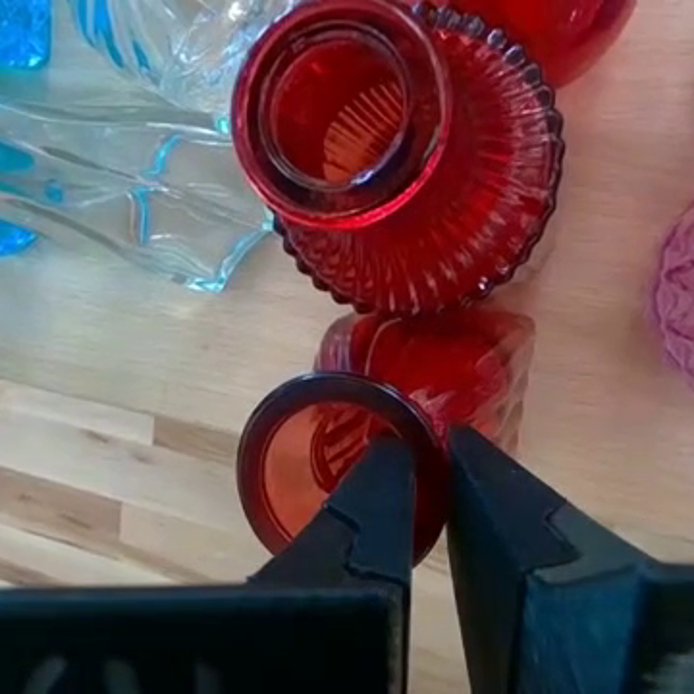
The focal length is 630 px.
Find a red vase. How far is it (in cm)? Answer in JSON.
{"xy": [357, 147], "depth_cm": 10.6}
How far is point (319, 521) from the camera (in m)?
0.071
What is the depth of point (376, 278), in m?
0.115
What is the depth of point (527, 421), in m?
0.201
